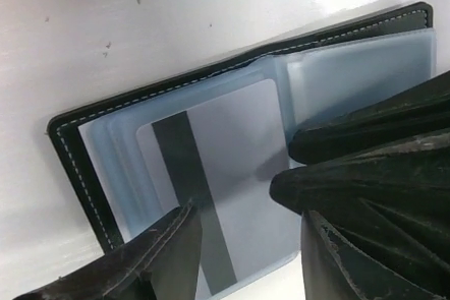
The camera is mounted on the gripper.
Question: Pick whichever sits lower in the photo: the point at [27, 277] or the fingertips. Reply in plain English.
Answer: In the photo, the point at [27, 277] appears lower than the fingertips.

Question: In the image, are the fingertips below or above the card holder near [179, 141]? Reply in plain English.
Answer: The fingertips appear below the card holder near [179, 141] in the image.

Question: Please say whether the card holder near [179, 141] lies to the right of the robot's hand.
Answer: no

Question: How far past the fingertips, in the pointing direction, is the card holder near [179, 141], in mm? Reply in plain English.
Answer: In the gripper's forward direction, the gap from the tips to the card holder near [179, 141] measures 25 mm.

